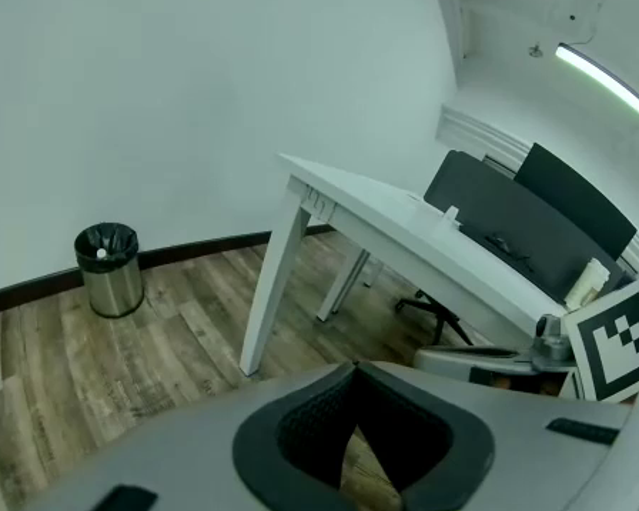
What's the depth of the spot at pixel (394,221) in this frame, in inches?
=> 11.9 in
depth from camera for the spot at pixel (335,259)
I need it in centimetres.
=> 175.8 cm
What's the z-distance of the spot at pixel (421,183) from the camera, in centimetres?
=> 322.5 cm
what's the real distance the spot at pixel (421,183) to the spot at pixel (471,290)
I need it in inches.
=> 139.3 in
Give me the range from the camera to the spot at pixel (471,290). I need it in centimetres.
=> 25.4 cm
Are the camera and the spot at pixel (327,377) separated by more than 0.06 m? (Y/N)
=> Y
